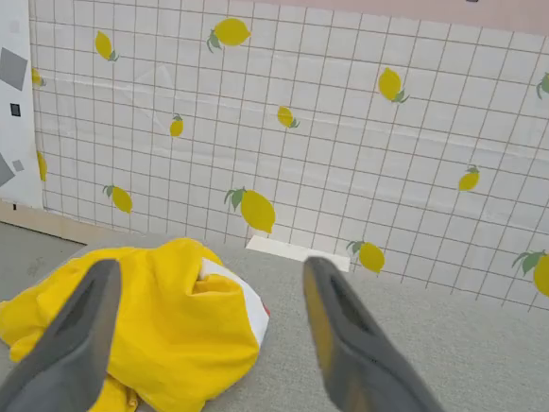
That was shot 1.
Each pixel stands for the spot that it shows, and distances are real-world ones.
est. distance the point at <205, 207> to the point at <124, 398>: 79.2 cm
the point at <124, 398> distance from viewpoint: 28.1 cm
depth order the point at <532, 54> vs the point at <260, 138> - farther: the point at <260, 138>
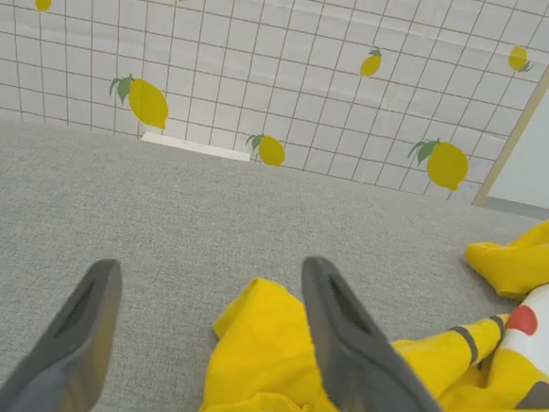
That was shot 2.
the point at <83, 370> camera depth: 7.9 cm
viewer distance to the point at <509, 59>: 85.8 cm
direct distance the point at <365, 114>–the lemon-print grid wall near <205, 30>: 32.6 cm
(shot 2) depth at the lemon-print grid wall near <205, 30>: 82.5 cm
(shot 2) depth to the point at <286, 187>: 40.2 cm
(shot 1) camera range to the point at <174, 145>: 102.4 cm
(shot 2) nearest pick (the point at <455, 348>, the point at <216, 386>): the point at <216, 386>
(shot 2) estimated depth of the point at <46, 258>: 25.4 cm
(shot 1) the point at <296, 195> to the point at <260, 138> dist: 14.3 cm
